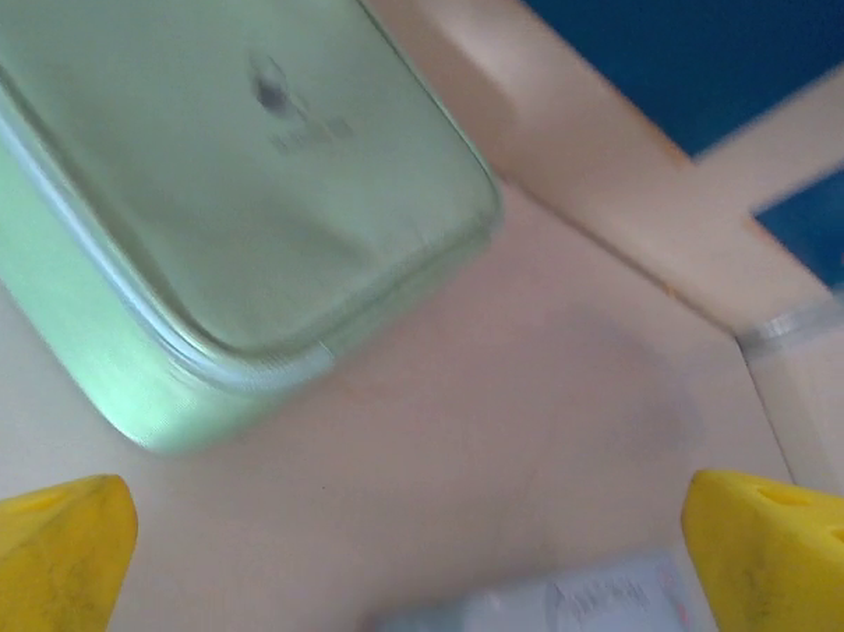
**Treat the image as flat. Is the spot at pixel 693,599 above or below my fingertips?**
below

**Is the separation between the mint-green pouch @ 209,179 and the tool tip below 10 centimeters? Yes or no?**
no

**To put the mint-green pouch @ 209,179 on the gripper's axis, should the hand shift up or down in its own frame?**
up

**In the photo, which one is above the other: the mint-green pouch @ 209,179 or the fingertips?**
the mint-green pouch @ 209,179

